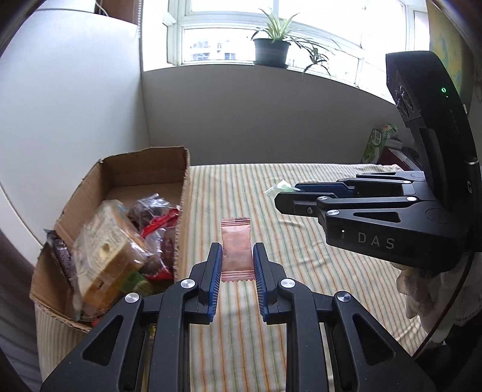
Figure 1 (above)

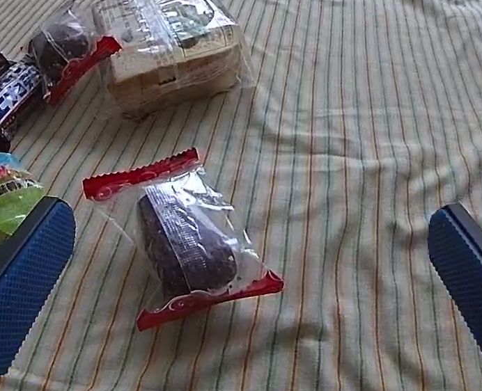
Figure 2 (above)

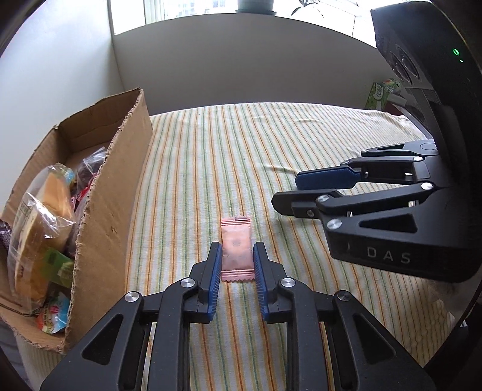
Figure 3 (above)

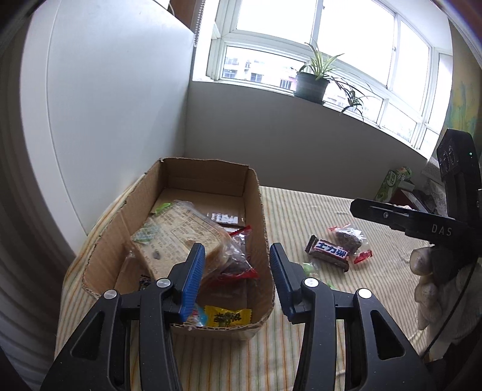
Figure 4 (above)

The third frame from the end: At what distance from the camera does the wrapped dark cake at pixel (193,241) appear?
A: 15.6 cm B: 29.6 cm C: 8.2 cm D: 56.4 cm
A: 15.6 cm
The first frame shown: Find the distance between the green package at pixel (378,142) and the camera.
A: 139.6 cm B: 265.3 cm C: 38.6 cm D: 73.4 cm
D: 73.4 cm
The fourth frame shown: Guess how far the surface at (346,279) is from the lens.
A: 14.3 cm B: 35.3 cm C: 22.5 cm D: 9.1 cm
C: 22.5 cm
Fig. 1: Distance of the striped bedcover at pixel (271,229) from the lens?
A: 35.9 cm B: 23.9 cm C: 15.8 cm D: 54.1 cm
B: 23.9 cm
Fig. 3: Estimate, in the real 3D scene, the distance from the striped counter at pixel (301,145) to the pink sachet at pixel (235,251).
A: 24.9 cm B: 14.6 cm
B: 14.6 cm
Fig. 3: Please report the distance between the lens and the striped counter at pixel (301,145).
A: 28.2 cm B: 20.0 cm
B: 20.0 cm
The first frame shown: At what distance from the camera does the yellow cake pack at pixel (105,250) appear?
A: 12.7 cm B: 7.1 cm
A: 12.7 cm
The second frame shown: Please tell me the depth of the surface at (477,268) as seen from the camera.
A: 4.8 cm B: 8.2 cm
B: 8.2 cm
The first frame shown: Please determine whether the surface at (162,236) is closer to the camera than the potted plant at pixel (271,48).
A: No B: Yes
B: Yes
